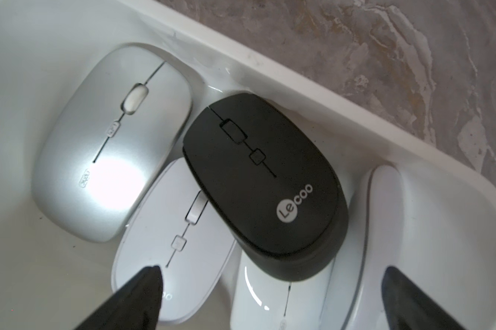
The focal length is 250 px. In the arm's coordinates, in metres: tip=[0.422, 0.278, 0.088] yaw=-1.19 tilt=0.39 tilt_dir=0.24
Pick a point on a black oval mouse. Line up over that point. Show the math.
Black oval mouse: at (267, 179)
Spot straight below the gripper: (271, 256)
Offset right in the image ≈ -0.001 m
Offset up in the image ≈ 0.030 m
Image right, in the arm's axes = (cos(yaw), sin(yaw)) = (cos(-1.19), sin(-1.19)) = (0.372, -0.928)
Image up, in the arm's axes = (-sin(yaw), cos(yaw)) = (0.928, 0.372)
Move = offset right * image right + offset up * image up = -0.001 * (0.372, -0.928) + 0.030 * (0.928, 0.372) = (0.027, 0.012) m
Target = tip + move = (0.422, 0.278) + (0.027, 0.012) = (0.449, 0.290) m
Distance to move = sqrt(0.027^2 + 0.012^2) = 0.030 m
Lined up before moving (within 0.02 m)? 0.030 >= 0.02, so no
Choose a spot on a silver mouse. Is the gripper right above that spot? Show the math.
Silver mouse: at (113, 136)
Spot straight below the gripper: (271, 256)
Offset right in the image ≈ -0.085 m
Offset up in the image ≈ 0.047 m
Image right, in the arm's axes = (cos(yaw), sin(yaw)) = (cos(-1.19), sin(-1.19)) = (0.372, -0.928)
Image up, in the arm's axes = (-sin(yaw), cos(yaw)) = (0.928, 0.372)
Move = offset right * image right + offset up * image up = -0.085 * (0.372, -0.928) + 0.047 * (0.928, 0.372) = (0.012, 0.096) m
Target = tip + move = (0.422, 0.278) + (0.012, 0.096) = (0.434, 0.374) m
Distance to move = sqrt(0.012^2 + 0.096^2) = 0.097 m
Lined up (within 0.02 m)? 0.097 >= 0.02, so no
